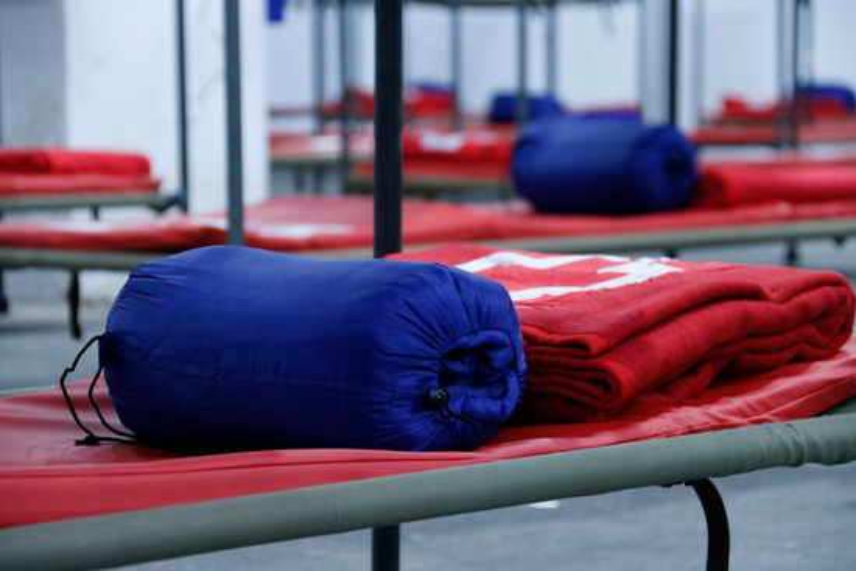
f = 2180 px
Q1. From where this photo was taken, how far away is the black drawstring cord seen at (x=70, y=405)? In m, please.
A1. 2.09

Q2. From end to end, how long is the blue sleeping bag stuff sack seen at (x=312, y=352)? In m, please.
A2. 0.38

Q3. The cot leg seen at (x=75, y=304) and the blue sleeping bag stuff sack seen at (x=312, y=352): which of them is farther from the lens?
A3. cot leg

